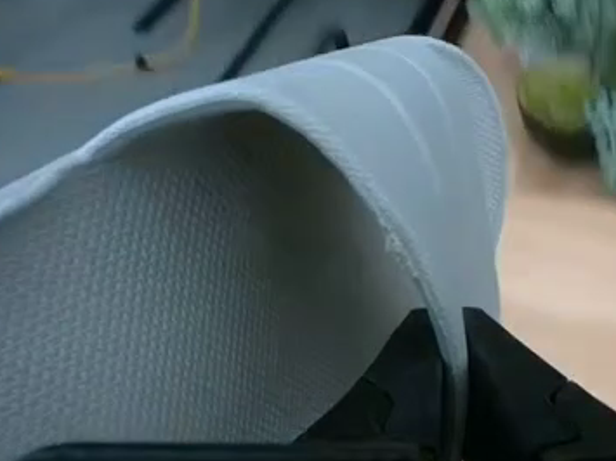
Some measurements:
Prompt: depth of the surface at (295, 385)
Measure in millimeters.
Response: ~148 millimeters

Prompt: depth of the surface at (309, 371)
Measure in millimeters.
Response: ~150 millimeters

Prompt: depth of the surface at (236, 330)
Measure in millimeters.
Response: ~140 millimeters

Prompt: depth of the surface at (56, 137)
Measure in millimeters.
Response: ~2451 millimeters

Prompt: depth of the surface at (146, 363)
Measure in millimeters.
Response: ~128 millimeters

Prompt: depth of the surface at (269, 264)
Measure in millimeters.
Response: ~142 millimeters

